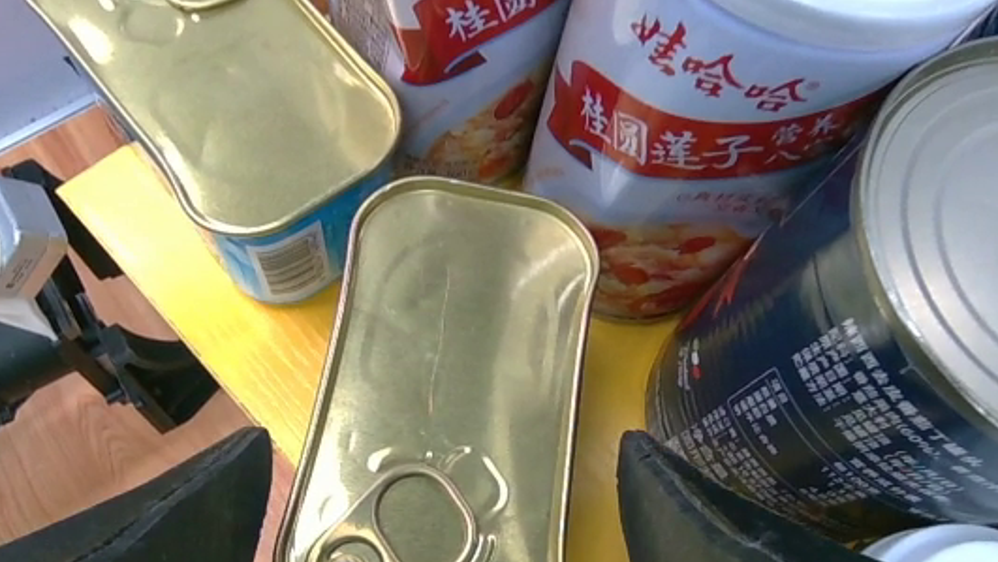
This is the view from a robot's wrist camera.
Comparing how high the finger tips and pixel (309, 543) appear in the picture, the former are higher.
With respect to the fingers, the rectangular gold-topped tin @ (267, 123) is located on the left.
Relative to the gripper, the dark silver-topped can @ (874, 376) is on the right.
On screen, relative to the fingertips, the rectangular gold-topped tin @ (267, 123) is higher.
